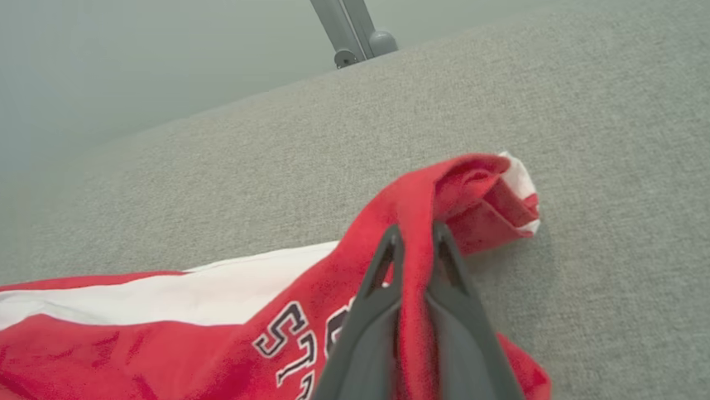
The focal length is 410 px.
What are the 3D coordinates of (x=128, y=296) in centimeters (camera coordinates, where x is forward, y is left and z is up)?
(21.9, 11.5, -4.9)

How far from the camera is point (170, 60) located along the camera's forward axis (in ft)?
2.034

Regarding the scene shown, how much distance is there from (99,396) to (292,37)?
0.487 meters

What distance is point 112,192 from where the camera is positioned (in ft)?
1.109

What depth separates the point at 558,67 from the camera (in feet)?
0.766

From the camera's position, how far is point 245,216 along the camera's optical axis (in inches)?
9.85

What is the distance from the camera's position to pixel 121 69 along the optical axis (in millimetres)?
639

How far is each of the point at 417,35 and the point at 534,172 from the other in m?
0.406

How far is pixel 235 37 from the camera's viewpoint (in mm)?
580

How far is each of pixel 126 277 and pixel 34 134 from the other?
0.677m

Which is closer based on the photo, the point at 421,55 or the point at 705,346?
the point at 705,346

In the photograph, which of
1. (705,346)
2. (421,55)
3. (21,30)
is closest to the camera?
(705,346)

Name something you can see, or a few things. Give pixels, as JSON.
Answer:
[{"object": "red cloth", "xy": [451, 193]}]

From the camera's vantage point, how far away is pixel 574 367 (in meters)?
0.134

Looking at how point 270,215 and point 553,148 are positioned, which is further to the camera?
point 270,215

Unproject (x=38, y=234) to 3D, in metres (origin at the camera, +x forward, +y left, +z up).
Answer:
(0.340, 0.246, -0.027)

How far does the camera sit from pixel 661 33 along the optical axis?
21.9cm

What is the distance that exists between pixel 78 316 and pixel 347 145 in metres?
0.170
